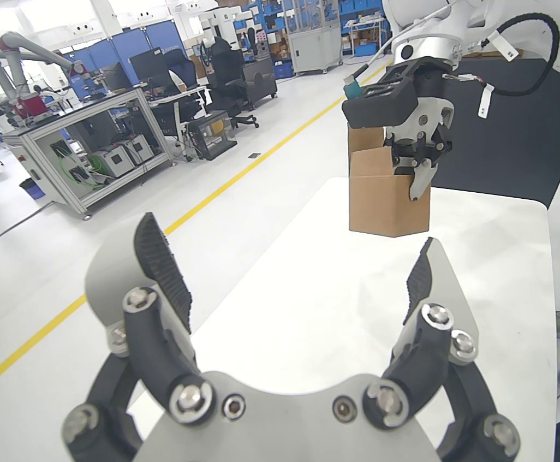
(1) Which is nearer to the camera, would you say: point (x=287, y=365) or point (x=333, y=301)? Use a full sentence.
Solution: For point (x=287, y=365) versus point (x=333, y=301), closer to the camera is point (x=287, y=365).
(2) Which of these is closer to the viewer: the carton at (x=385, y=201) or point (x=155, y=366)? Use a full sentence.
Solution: Of the carton at (x=385, y=201) and point (x=155, y=366), the camera is closer to point (x=155, y=366).
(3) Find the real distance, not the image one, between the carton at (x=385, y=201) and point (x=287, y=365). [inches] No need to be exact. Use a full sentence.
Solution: As the crow flies, the carton at (x=385, y=201) to point (x=287, y=365) is 13 inches.
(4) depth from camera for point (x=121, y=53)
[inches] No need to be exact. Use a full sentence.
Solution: The distance between the lens and point (x=121, y=53) is 196 inches.
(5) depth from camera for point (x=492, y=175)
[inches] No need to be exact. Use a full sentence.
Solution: In this image, the depth of point (x=492, y=175) is roughly 43 inches.
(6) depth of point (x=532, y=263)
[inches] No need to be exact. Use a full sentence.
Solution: The camera is separated from point (x=532, y=263) by 19 inches.
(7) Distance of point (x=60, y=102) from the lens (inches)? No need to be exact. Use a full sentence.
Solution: Point (x=60, y=102) has a depth from the camera of 108 inches.
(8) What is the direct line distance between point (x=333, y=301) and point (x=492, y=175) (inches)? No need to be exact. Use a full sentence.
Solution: The estimated distance from point (x=492, y=175) to point (x=333, y=301) is 43 inches.
